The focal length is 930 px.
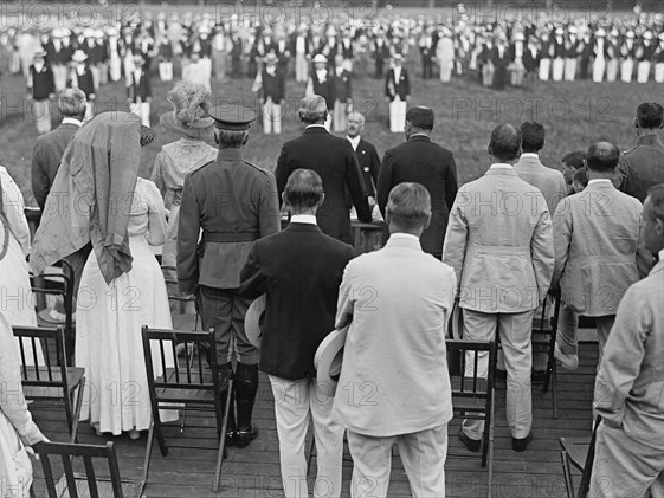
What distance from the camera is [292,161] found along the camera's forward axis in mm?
6558

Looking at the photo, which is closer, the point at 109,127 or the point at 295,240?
the point at 295,240

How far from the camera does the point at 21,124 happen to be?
1875 cm

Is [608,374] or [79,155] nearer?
[608,374]

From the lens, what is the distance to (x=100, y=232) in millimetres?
5495

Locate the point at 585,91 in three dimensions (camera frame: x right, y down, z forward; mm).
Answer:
(6497, -4038, 23848)

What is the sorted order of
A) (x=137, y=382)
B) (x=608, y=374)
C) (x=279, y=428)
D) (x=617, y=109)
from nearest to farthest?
(x=608, y=374), (x=279, y=428), (x=137, y=382), (x=617, y=109)

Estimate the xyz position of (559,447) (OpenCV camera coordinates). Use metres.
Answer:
(1.37, 1.20, 5.59)

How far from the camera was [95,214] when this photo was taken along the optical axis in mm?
5526

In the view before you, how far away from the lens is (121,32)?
24.7 metres

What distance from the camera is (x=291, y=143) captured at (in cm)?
657

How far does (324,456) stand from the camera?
4.66m

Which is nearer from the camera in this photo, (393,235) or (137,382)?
(393,235)

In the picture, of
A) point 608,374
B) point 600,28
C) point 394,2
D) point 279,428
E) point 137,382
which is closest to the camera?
point 608,374

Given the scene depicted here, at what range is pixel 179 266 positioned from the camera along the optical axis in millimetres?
5433

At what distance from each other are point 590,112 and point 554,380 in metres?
15.9

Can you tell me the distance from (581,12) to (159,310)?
32.4 metres

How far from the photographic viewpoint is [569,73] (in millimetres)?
25410

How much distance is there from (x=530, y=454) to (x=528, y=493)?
18.3 inches

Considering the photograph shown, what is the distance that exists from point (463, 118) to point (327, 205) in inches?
550

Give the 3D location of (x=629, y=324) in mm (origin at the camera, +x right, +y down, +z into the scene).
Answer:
(1178, 300, 3686)

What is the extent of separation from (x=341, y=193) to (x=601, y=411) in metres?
3.22

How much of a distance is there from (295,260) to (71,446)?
1366 mm
